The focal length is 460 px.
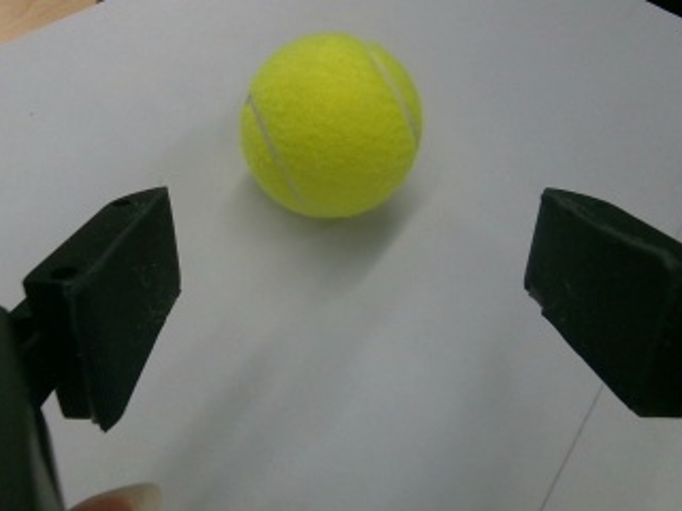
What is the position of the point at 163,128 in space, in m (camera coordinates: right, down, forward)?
(-0.079, -0.056, 0.202)

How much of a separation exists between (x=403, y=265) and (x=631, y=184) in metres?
0.134

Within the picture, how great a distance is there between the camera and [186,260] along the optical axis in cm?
17.1

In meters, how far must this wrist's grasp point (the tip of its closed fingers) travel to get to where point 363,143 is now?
0.051

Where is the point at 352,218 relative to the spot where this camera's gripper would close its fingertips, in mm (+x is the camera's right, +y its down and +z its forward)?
(4, -11, 86)

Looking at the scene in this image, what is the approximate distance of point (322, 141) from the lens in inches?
5.73

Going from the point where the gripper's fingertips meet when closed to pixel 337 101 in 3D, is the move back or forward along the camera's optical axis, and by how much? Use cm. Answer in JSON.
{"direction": "forward", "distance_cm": 3.6}

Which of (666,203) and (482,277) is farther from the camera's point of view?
(666,203)

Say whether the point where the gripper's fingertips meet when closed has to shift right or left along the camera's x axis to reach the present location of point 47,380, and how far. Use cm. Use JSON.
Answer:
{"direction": "left", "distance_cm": 4.7}

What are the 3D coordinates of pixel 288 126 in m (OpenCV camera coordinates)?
(-0.017, -0.041, 0.146)

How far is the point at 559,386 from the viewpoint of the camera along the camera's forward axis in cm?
17.1

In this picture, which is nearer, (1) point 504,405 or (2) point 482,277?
(1) point 504,405

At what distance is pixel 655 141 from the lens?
0.254 m

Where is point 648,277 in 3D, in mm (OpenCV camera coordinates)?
(49, 4, 75)

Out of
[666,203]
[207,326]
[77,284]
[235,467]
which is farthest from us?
[666,203]

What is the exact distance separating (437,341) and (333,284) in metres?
0.044

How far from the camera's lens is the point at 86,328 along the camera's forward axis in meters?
0.070

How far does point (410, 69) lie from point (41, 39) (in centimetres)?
18.7

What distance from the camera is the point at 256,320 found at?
0.539ft

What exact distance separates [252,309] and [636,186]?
19.8 cm

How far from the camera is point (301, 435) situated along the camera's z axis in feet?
0.483

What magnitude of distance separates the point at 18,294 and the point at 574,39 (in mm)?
328

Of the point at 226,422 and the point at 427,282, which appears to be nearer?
the point at 226,422

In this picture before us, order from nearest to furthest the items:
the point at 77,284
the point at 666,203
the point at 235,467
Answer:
1. the point at 77,284
2. the point at 235,467
3. the point at 666,203

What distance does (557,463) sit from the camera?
15.7 cm

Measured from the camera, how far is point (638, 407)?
0.079 meters

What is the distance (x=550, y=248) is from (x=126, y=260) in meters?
0.084
